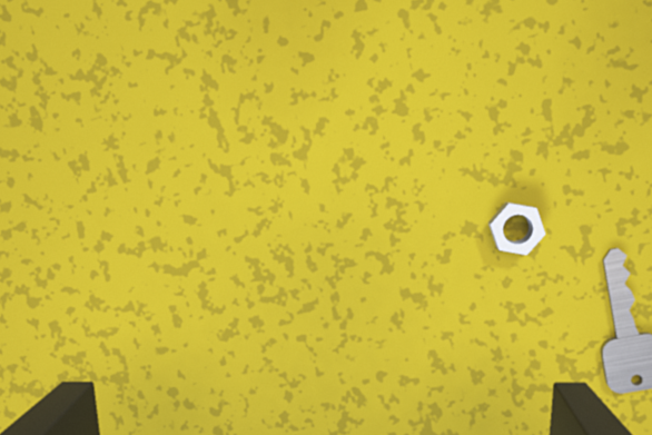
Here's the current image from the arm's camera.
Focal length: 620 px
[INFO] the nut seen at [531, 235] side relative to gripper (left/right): right
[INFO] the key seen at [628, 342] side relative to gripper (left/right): right
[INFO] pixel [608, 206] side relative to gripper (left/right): right
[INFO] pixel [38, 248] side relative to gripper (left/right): left
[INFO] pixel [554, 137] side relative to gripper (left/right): right
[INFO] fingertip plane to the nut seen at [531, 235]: 8 cm
